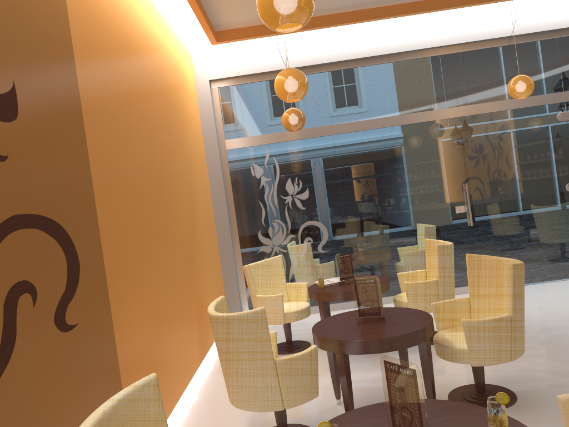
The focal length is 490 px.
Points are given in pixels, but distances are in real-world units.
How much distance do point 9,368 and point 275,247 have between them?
523 cm

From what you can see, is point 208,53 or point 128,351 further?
point 208,53

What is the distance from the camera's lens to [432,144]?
22.9ft

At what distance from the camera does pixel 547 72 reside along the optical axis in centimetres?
692

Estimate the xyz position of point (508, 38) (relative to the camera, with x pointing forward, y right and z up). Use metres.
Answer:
(6.91, 3.15, 2.46)

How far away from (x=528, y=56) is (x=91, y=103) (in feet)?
20.3

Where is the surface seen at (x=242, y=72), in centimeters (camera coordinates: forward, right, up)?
(696, -59, 199)

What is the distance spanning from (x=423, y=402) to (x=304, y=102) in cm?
581

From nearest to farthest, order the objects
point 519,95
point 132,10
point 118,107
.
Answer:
1. point 118,107
2. point 132,10
3. point 519,95

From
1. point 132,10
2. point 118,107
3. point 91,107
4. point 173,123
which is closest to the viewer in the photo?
point 91,107

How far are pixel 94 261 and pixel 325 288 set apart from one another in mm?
2803

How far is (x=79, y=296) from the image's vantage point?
2628mm

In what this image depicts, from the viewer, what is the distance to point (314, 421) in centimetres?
364

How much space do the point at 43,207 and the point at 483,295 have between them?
3.20 meters

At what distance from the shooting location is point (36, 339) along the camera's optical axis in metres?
2.18

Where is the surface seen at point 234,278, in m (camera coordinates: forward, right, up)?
(7.03, -0.72, -0.93)

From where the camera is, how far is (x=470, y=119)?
6966mm

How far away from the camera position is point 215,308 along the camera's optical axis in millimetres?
3425

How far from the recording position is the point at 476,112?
22.8 feet

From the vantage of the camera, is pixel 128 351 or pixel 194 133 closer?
pixel 128 351

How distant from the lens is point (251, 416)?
12.7ft

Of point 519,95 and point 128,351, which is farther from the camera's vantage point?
point 519,95

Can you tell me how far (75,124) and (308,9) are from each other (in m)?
1.49
